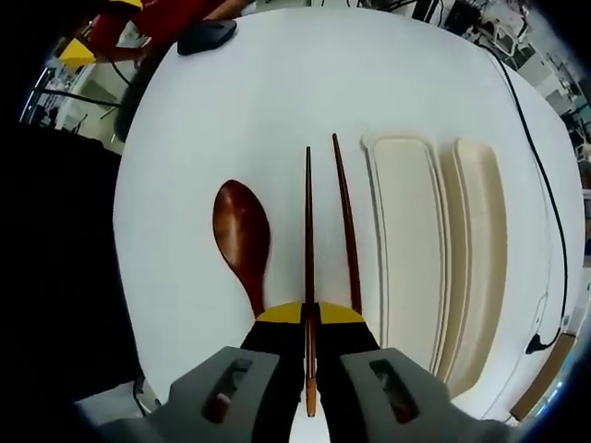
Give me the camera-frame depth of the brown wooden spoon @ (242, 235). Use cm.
11.7 cm
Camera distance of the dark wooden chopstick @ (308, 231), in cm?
12.8 cm
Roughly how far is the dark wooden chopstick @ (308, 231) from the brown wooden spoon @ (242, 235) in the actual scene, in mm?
43 mm
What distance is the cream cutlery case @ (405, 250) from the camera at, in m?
0.120 m
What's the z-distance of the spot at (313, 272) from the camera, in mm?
124 mm
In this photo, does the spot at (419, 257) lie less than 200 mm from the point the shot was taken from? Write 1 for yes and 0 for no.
1
